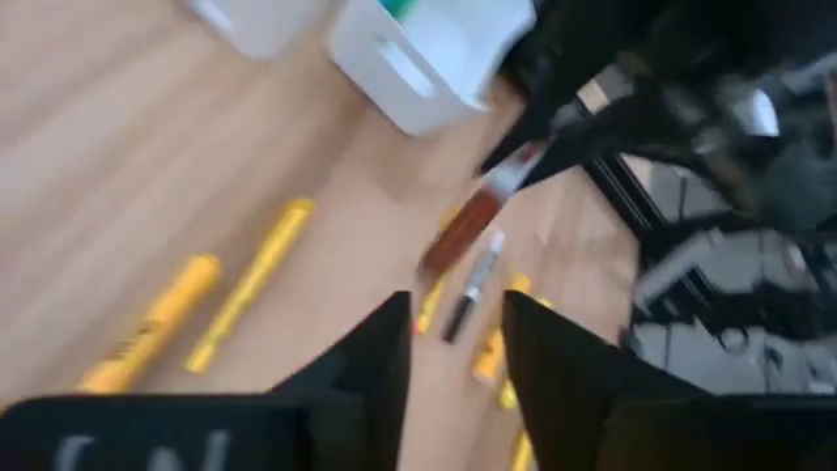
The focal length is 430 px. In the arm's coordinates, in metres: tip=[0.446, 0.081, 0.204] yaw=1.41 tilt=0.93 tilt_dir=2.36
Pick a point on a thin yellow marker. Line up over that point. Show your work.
Thin yellow marker: at (285, 230)
Where the gripper would land: (232, 363)
Error right in the picture ~ 0.018 m
Error up in the picture ~ 0.089 m
Picture right, in the arm's axes = (cos(yaw), sin(yaw)) = (cos(1.41), sin(1.41)) = (0.160, 0.987)
Picture up, in the arm's axes = (-sin(yaw), cos(yaw)) = (-0.987, 0.160)
Move = error right * picture right + error up * picture up = 0.018 * (0.160, 0.987) + 0.089 * (-0.987, 0.160) = (-0.085, 0.032) m
Goal = tip + move = (0.446, 0.081) + (-0.085, 0.032) = (0.361, 0.113) m
Length of the move = sqrt((-0.085)**2 + 0.032**2) = 0.091 m
Lined up already (within 0.02 m)? 0.091 >= 0.02, so no
